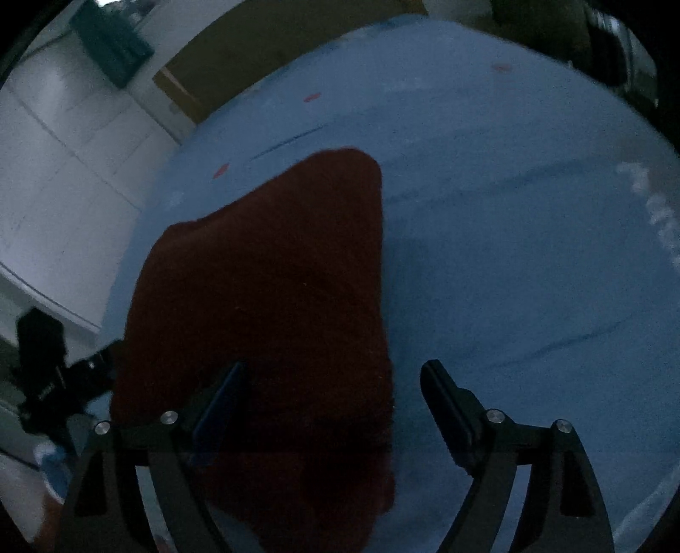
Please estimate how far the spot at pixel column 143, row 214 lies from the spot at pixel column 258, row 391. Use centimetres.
89.8
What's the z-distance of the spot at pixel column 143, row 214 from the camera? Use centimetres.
69.0
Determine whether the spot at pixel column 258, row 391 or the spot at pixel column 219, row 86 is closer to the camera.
spot at pixel column 258, row 391
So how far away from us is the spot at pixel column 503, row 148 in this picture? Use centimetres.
17.1
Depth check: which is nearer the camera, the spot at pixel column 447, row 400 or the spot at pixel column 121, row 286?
spot at pixel column 447, row 400
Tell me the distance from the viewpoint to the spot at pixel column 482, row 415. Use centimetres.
6.8
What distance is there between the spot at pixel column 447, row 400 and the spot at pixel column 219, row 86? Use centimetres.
175.8
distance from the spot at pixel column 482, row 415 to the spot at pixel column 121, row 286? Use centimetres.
68.7
